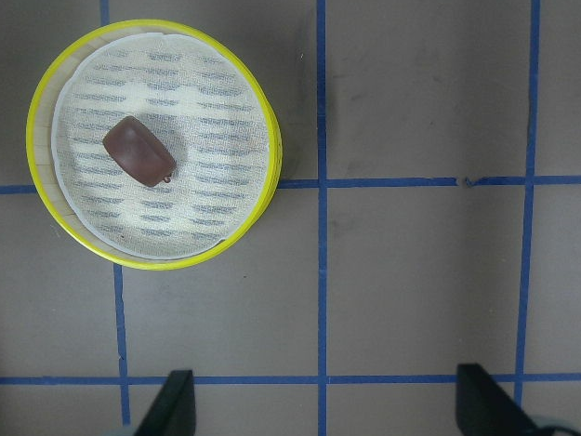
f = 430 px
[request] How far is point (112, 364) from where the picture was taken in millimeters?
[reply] 531
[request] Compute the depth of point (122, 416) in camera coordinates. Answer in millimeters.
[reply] 539
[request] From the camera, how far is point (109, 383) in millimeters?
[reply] 534
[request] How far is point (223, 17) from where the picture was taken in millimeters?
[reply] 477
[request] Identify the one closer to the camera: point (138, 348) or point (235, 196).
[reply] point (235, 196)
